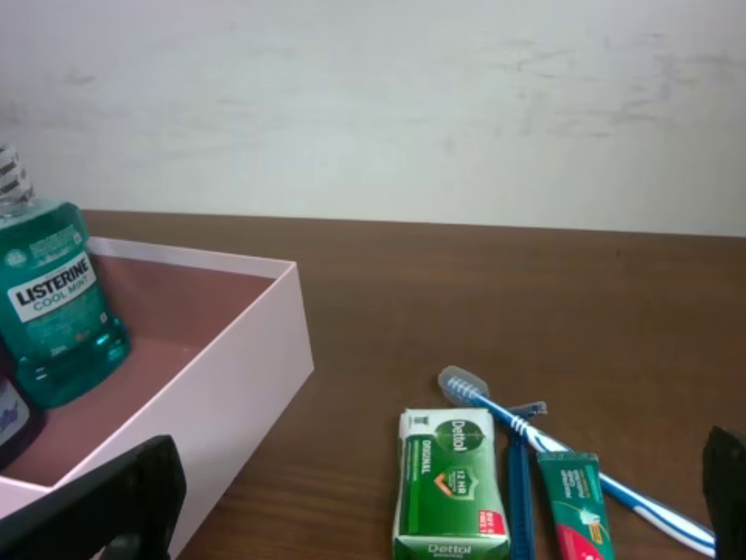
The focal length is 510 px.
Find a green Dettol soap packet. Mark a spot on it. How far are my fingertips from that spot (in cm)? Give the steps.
Where the fingertips would meet: at (423, 463), depth ≈ 9.5 cm
Green Dettol soap packet: at (451, 526), depth ≈ 23.7 cm
Ahead = object depth - fingertip depth = 23.7 - 9.5 = 14.2 cm
Right of the fingertips ≈ 1.3 cm
Down from the fingertips ≈ 8.2 cm
Total distance = √(ahead² + right² + down²) = √(14.2² + 1.3² + 8.2²) = 16.4 cm
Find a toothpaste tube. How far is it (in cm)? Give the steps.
Pixel: (569, 467)
Edges: (553, 510), (603, 501)
Apparent size = √((603 - 553)² + (510 - 501)²) = 51 px
Physical size ≈ 2.7 cm
Distance from the camera = focal length · physical size / apparent size = 510 · 2.7 / 51 = 27.0 cm
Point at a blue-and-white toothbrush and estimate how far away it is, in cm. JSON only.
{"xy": [465, 389], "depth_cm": 33.1}
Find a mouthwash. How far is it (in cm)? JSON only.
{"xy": [16, 249], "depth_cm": 30.3}
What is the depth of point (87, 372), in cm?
36.0
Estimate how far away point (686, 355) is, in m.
0.396
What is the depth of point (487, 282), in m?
0.504
